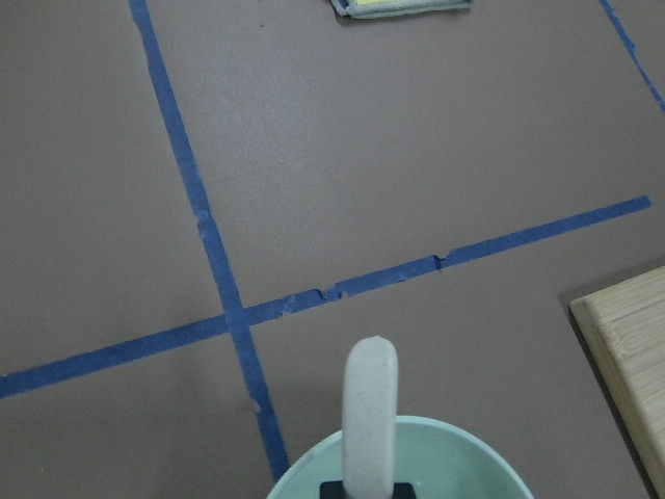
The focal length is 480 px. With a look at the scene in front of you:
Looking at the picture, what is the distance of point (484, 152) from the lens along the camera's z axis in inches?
13.23

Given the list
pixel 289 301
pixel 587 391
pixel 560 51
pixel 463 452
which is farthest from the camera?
pixel 560 51

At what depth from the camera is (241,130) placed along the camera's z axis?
29.1 cm

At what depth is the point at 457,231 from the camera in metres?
0.309

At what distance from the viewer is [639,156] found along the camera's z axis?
0.378 metres

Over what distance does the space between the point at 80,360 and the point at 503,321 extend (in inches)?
9.19

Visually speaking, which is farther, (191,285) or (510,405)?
(510,405)

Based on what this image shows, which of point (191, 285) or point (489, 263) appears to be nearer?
point (191, 285)

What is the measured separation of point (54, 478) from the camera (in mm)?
209

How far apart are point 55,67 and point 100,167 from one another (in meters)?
0.069

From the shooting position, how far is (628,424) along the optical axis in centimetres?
29.1

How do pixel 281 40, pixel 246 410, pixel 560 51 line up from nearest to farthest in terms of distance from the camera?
pixel 246 410, pixel 281 40, pixel 560 51

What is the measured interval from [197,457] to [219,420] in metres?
0.019

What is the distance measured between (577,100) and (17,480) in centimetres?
43.0

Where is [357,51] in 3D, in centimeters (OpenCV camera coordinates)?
(1.7, -13.9, 33.6)

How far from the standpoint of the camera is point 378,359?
0.443ft

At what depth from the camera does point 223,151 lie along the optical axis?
0.283m

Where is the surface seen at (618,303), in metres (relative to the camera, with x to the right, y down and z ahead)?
(0.180, 0.032, 0.305)

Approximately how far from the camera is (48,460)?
0.211 meters

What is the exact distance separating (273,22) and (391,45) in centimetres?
8.4

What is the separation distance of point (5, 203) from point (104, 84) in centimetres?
8.6

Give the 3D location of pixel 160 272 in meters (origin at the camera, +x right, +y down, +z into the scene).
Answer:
(-0.089, 0.011, 0.250)

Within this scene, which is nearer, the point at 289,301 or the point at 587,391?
the point at 289,301
